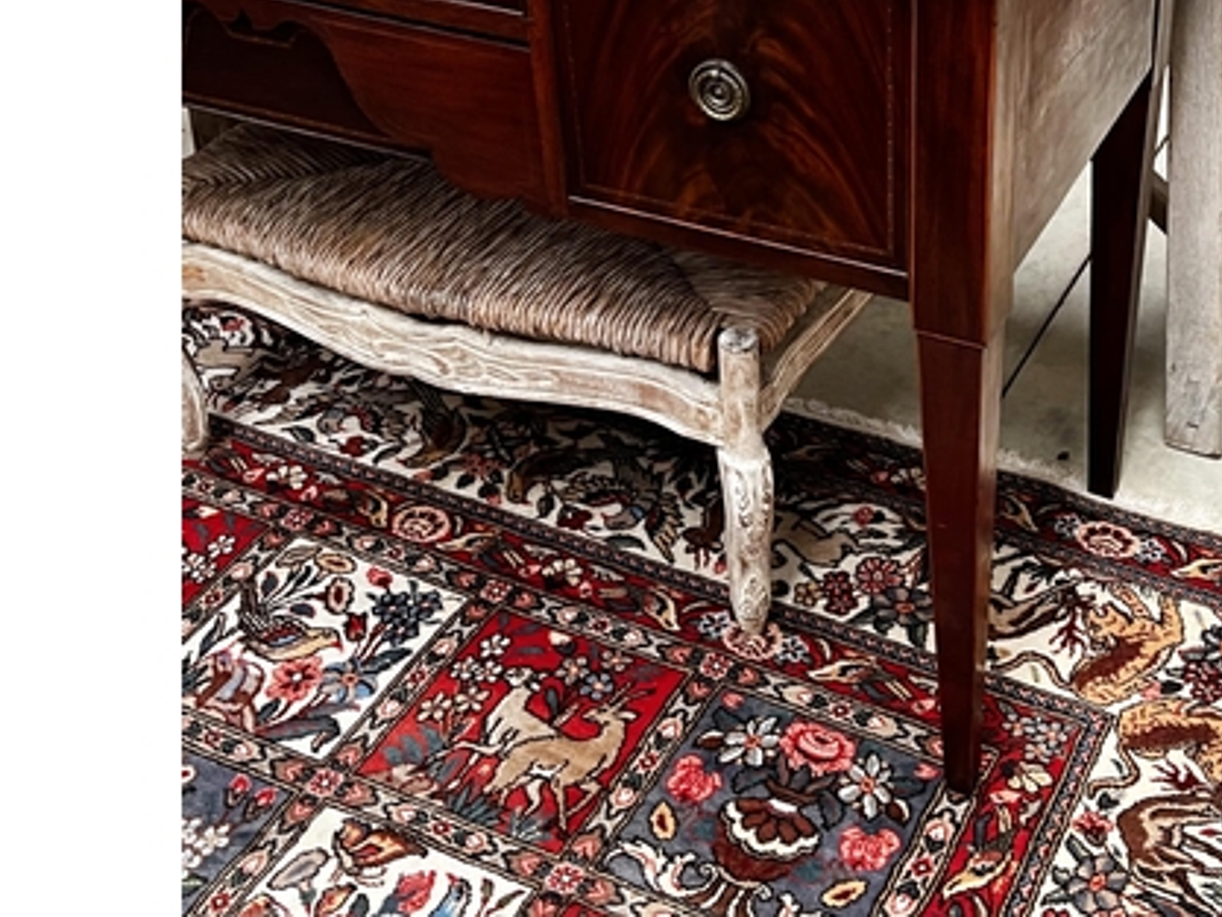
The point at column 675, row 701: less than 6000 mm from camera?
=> Yes.
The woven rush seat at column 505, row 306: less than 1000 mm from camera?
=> No.
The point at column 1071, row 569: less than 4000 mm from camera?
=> Yes.
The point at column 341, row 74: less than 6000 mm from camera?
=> Yes.
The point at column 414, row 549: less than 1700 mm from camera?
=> No.
